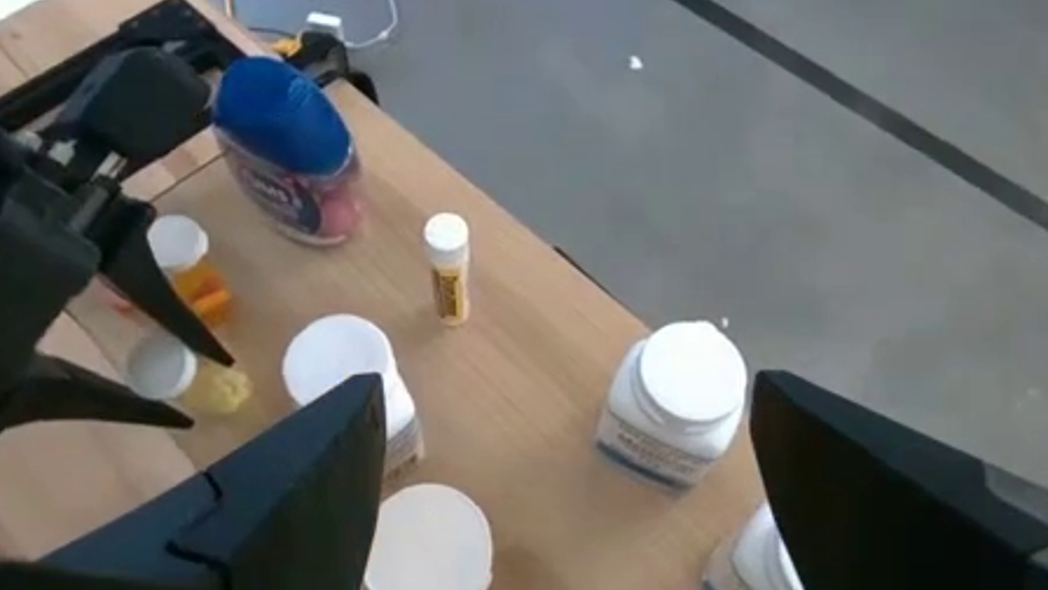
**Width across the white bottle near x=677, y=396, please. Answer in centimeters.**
Somewhere near 4.7 cm.

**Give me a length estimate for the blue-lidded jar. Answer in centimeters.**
9.6 cm or so.

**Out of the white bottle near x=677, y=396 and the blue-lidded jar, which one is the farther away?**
The blue-lidded jar is the more distant one.

